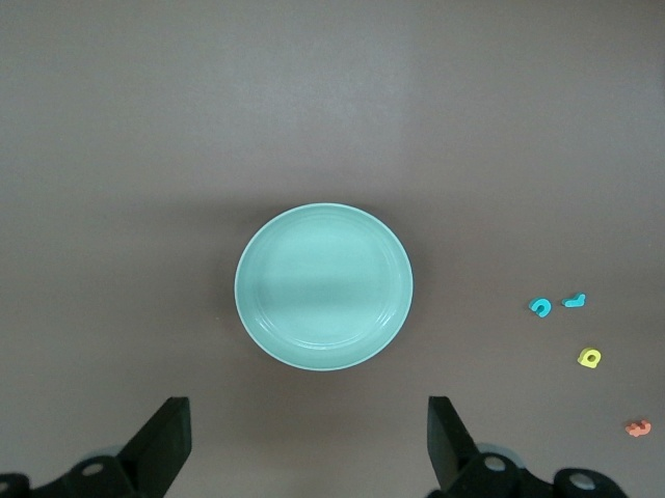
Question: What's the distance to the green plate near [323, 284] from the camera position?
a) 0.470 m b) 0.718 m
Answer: a) 0.470 m

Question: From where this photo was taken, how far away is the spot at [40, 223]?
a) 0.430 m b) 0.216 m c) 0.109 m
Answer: a) 0.430 m

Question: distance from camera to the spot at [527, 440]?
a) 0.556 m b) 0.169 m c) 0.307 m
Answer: a) 0.556 m

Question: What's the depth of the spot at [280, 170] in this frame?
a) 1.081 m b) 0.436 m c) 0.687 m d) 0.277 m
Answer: b) 0.436 m

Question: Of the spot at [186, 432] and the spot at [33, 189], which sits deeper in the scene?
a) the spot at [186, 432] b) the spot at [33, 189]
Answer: b) the spot at [33, 189]

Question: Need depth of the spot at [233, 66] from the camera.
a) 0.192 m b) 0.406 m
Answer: b) 0.406 m

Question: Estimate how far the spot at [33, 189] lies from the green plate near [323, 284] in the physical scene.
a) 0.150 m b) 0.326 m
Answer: b) 0.326 m

